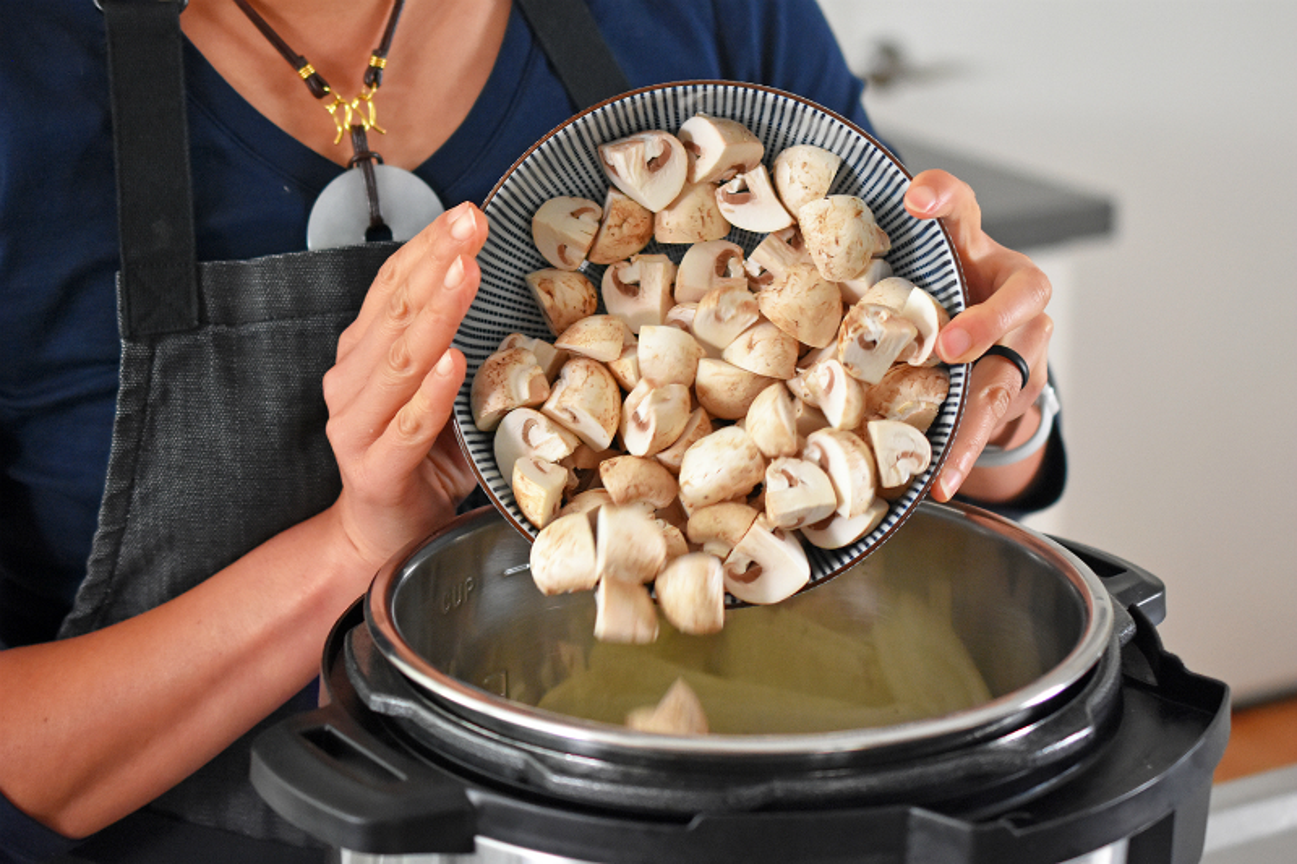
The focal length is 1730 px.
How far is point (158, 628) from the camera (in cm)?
64.4
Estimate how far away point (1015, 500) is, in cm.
78.5
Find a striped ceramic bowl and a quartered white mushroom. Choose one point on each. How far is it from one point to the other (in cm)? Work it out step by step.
Striped ceramic bowl: pixel (586, 179), depth ≈ 61.6 cm
Quartered white mushroom: pixel (842, 235), depth ≈ 58.1 cm
Difference across the image ≈ 9.1 cm
Depth difference = 61.6 - 58.1 = 3.5 cm
Total distance = sqrt(difference across the image^2 + depth difference^2) = sqrt(9.1^2 + 3.5^2) = 9.7 cm
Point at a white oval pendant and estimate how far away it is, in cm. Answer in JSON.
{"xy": [354, 208], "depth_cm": 68.5}
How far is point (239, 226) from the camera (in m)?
0.67
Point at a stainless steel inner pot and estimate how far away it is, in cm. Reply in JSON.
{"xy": [787, 658], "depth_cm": 62.6}
